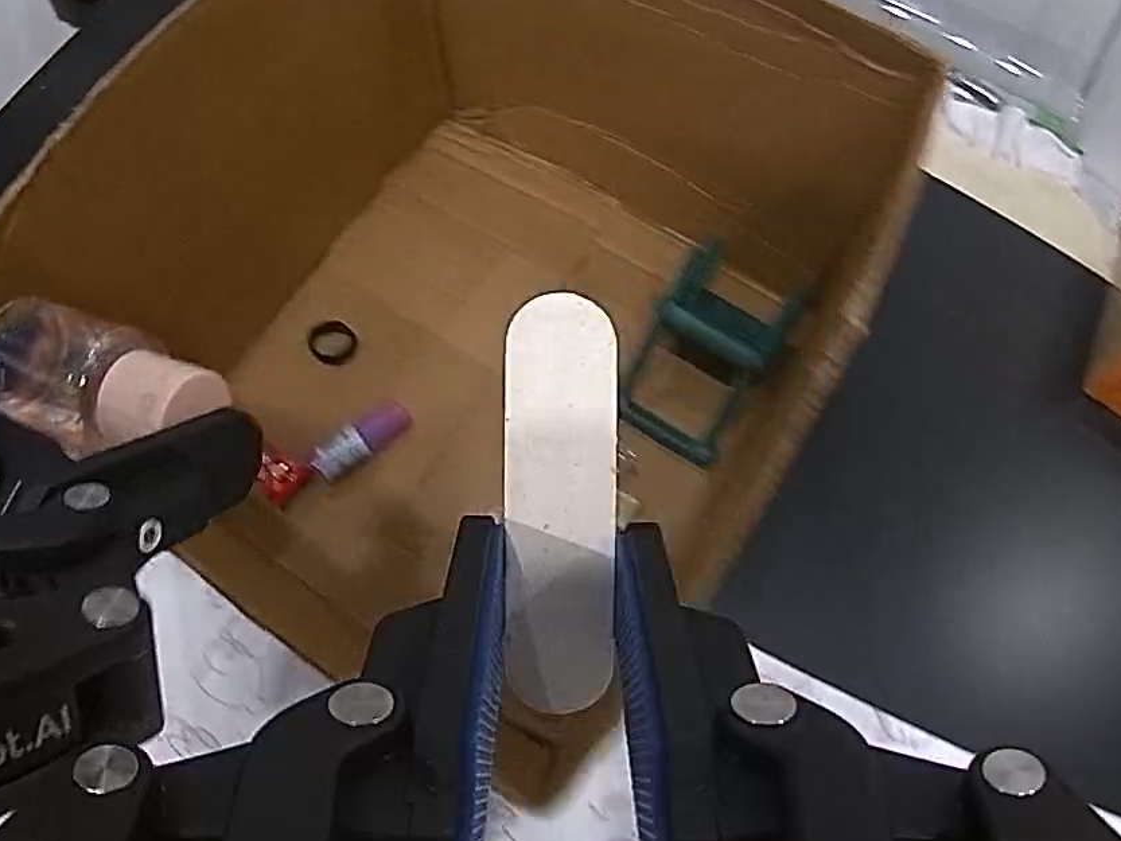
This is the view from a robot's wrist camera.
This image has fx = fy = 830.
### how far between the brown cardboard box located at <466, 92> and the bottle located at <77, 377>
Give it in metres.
0.400

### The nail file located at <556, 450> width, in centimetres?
1.7

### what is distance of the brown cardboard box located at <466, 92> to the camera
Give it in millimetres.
506

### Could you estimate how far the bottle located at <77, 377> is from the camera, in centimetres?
14.2

